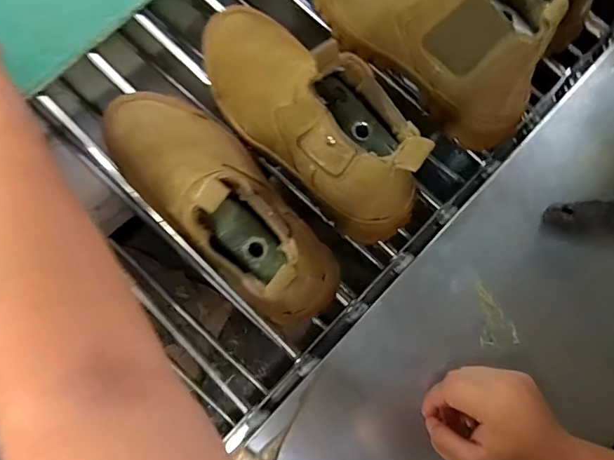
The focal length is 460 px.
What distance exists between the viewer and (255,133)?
0.461m

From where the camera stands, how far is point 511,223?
43.9 centimetres

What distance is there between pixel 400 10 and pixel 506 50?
11.4 centimetres

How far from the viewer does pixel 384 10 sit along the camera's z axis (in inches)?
17.52

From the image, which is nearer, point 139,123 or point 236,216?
point 236,216

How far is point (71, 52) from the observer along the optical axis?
550 millimetres

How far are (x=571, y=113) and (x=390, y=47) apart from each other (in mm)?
195

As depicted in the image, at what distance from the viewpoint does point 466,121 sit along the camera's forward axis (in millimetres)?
461

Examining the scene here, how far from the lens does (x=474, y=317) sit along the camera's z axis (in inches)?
15.86

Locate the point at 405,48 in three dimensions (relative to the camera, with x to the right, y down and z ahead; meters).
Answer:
(0.098, -0.177, 0.451)

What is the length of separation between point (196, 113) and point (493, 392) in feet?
1.208

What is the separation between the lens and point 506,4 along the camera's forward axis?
390mm

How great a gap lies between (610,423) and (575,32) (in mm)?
390

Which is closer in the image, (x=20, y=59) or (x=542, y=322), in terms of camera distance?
(x=542, y=322)

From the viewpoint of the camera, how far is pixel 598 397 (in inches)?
15.68

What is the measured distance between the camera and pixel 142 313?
0.316m

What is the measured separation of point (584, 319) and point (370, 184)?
0.829ft

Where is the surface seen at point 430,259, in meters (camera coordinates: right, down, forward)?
(0.116, 0.029, 0.417)

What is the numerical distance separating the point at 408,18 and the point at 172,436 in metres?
0.395

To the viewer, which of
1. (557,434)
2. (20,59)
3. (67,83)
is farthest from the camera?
(67,83)

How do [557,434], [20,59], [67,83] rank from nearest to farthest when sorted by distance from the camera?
[557,434] → [20,59] → [67,83]

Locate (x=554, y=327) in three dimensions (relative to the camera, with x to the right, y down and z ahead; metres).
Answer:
(0.241, 0.095, 0.420)

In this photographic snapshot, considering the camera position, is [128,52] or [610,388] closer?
[610,388]
